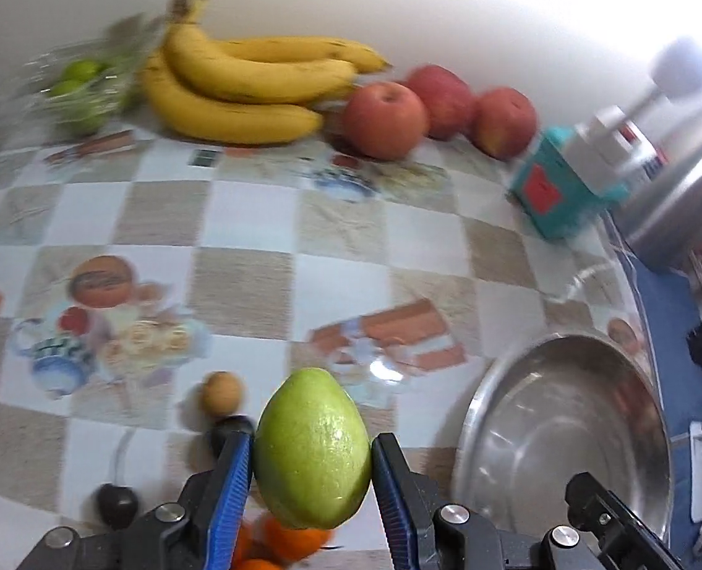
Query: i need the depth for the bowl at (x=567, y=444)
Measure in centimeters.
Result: I'd estimate 23.7 cm.
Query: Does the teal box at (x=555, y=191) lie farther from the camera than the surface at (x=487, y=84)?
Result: No.
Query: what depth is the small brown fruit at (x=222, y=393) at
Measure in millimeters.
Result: The depth is 184 mm.
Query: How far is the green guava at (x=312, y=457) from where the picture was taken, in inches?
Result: It's roughly 3.8 in from the lens.
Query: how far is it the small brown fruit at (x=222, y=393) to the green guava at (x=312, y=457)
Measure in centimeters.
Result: Close to 10.5 cm.
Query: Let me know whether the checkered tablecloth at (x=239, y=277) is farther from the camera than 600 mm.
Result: No.
